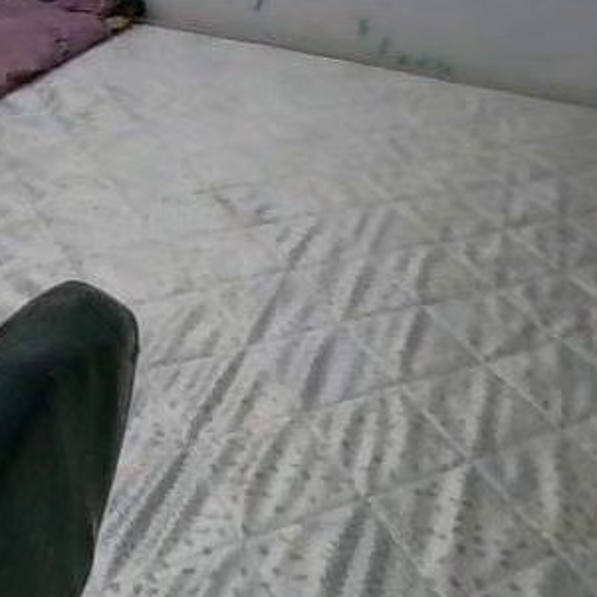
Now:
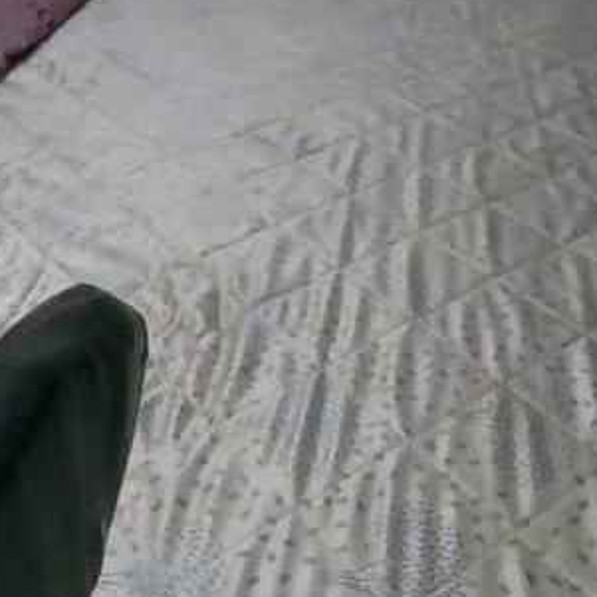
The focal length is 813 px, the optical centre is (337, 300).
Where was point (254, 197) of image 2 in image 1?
[191, 257]
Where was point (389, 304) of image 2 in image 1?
[280, 391]
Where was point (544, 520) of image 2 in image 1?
out of view
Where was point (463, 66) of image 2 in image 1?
[449, 161]
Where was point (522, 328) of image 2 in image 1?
[406, 442]
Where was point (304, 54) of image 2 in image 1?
[297, 123]
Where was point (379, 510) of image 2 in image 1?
out of view
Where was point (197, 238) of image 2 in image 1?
[119, 288]
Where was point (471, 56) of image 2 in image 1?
[460, 152]
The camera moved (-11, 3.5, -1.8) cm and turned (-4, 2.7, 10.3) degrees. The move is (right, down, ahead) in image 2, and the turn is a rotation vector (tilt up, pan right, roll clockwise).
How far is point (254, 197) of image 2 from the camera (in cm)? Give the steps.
In image 1: (191, 257)
Lens distortion: small
With the camera's turn undone = (191, 257) rotated by (4, -2.7, -10.3) degrees = (140, 230)
Disparity in x = 140 − 254 = -114 px
Pixels from centre = 140 − 337 = -197 px
Depth = (focal length × move right − pixels from centre × move ahead) ÷ disparity = (813 × (-11) − (-197) × (-1.8)) ÷ (-114) = (-8943 − 354.6) ÷ (-114) = -9297.6 ÷ (-114) = 81.6 cm
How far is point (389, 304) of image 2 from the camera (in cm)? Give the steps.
In image 1: (280, 391)
Lens distortion: small
With the camera's turn undone = (280, 391) rotated by (4, -2.7, -10.3) degrees = (254, 347)
Disparity in x = 254 − 389 = -135 px
Pixels from centre = 254 − 337 = -83 px
Depth = (focal length × move right − pixels from centre × move ahead) ÷ disparity = (813 × (-11) − (-83) × (-1.8)) ÷ (-135) = (-8943 − 149.4) ÷ (-135) = -9092.4 ÷ (-135) = 67.4 cm
